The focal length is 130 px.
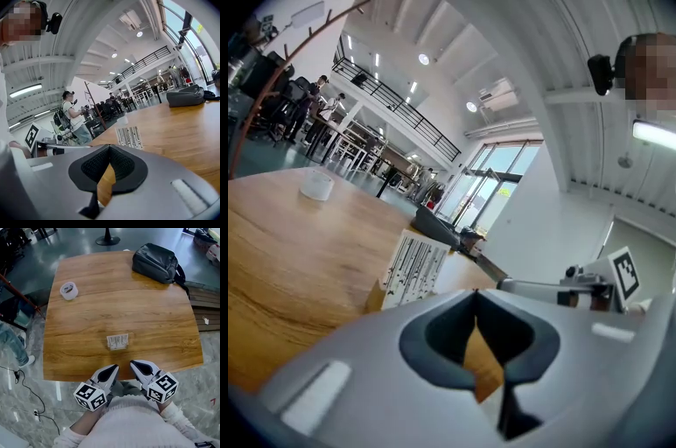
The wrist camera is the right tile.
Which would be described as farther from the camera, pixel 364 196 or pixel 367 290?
pixel 364 196

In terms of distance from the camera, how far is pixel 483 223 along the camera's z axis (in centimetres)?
398.0

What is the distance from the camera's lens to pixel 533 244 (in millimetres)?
2378

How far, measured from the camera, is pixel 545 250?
85.51 inches

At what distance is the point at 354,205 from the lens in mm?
493

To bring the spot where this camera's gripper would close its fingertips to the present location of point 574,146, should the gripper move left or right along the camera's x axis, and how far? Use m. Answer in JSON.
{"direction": "right", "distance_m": 1.888}

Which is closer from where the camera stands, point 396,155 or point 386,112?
point 386,112

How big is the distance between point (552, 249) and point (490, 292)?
9.081 feet

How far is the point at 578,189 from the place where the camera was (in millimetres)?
1950

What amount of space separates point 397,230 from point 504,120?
19.140 ft

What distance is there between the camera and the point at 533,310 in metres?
0.058

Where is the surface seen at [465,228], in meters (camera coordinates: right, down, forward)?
(0.362, 0.130, 3.528)

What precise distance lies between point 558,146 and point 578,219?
4.707 ft

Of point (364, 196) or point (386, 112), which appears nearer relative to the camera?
point (364, 196)

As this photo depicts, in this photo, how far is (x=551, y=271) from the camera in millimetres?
1958

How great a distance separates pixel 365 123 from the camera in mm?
4325

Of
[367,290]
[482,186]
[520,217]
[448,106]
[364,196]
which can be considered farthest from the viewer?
[448,106]

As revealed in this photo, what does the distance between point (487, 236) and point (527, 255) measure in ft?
3.713

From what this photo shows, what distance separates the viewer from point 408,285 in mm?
194

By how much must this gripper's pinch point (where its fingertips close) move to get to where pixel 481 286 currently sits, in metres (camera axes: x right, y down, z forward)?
(0.093, 0.207, 0.400)

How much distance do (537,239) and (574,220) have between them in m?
0.850

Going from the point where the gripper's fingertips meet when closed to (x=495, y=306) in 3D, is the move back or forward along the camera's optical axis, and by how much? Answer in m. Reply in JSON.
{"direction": "back", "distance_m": 0.028}

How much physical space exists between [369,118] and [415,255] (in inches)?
263.74

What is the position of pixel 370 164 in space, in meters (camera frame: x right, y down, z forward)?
(-3.341, -2.346, 4.767)

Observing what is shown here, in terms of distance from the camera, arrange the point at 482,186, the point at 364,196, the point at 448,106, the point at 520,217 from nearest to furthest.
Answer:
the point at 364,196 < the point at 520,217 < the point at 482,186 < the point at 448,106

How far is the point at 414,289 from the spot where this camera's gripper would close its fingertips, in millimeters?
139

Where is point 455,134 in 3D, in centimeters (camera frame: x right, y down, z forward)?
(4.8, -432.2, 568.2)
